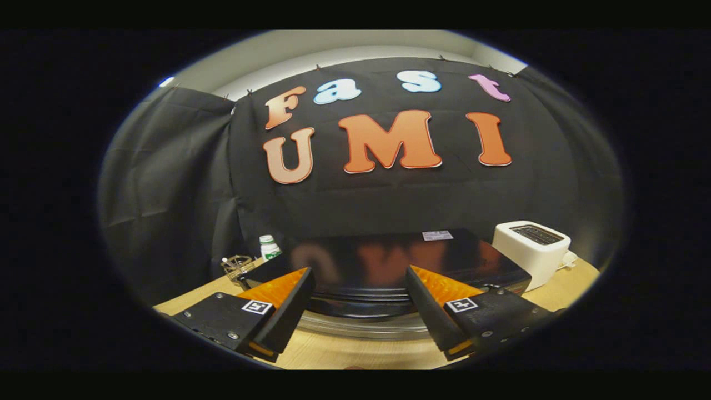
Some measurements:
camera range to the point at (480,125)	576 mm
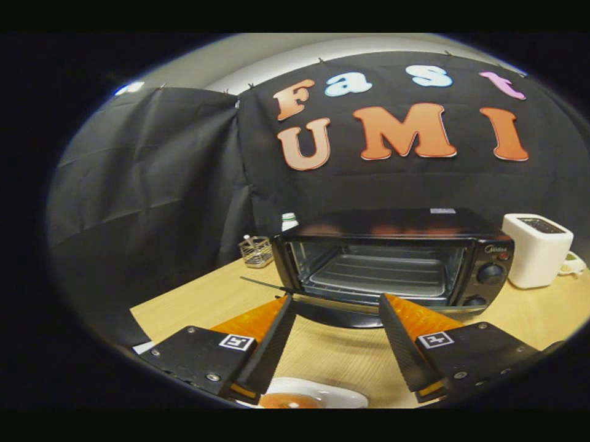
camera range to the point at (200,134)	938 mm
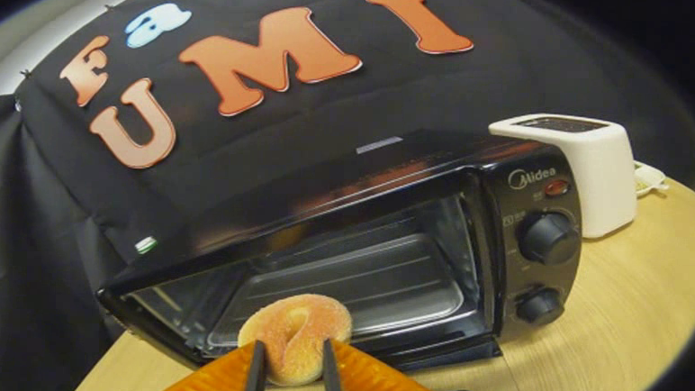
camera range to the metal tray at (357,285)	302 mm
